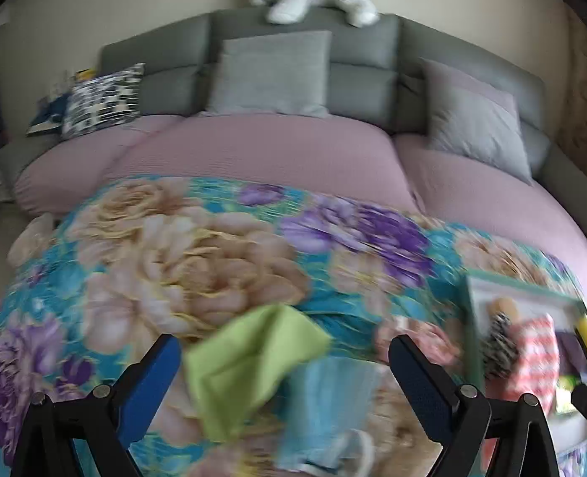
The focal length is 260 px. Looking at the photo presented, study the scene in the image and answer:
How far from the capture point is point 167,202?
36.5 centimetres

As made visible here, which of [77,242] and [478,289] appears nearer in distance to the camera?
[478,289]

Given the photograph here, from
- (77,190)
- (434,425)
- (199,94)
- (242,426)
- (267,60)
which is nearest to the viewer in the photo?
(434,425)

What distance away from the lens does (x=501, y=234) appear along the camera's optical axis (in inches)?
15.15

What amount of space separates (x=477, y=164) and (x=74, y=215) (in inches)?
38.53

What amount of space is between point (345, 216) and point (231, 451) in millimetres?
314

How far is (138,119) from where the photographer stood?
848mm

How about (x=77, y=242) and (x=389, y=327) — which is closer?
(x=389, y=327)

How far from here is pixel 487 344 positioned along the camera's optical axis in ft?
0.583

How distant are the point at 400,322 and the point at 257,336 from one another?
13.0 cm

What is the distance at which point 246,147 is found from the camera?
53.2cm

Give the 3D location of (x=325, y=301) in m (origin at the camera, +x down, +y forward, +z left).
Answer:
(0.062, 0.252, -0.033)

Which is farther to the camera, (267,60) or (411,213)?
(267,60)

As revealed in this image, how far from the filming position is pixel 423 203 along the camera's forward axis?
1.543ft

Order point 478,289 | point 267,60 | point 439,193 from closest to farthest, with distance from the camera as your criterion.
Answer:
point 478,289 → point 439,193 → point 267,60

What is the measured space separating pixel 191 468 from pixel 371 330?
20.3 centimetres

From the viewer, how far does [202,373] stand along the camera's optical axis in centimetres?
17.6

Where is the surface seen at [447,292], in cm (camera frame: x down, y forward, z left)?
(6.0, 26.4, -18.5)

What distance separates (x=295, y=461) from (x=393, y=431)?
7.1cm

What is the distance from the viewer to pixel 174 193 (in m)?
0.387

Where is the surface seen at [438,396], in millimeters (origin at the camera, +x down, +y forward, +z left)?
(49, 61, -47)

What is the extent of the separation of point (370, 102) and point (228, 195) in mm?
698

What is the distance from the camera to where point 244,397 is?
16.4 cm
